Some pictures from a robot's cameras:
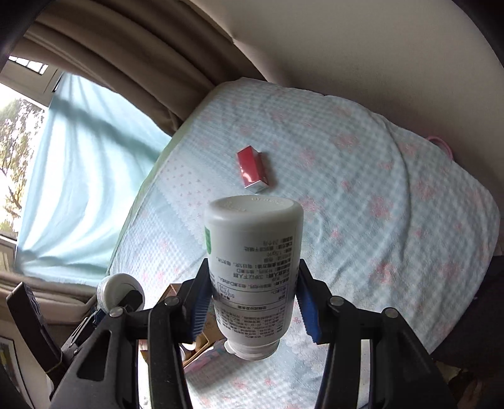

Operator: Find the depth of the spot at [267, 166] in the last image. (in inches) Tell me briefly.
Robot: Approximately 18.7in.
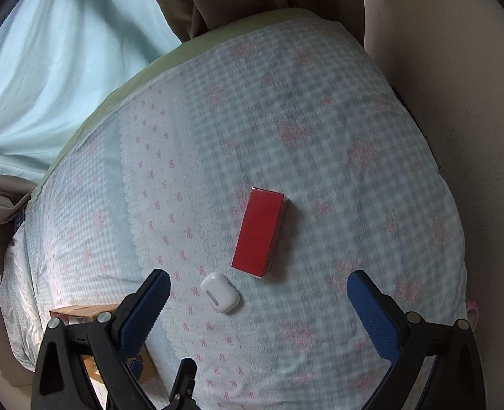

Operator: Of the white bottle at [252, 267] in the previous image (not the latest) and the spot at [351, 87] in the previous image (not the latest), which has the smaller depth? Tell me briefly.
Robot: The white bottle at [252, 267] in the previous image (not the latest), it seems.
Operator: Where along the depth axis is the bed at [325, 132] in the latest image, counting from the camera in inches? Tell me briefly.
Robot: It's 10.6in away.
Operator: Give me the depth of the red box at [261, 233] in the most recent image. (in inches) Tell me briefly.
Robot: It's 9.5in away.
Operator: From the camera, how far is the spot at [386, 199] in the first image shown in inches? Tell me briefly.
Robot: It's about 12.2in away.
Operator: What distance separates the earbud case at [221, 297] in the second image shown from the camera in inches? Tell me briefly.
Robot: 10.7in from the camera.
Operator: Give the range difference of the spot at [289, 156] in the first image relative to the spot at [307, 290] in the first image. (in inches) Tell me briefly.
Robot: Approximately 14.3in.
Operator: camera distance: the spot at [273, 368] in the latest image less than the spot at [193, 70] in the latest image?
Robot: Yep.
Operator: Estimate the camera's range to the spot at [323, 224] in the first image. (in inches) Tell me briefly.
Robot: The spot at [323, 224] in the first image sits about 14.8in away.
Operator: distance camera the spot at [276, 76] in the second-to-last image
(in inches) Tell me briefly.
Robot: Somewhere near 26.8in.
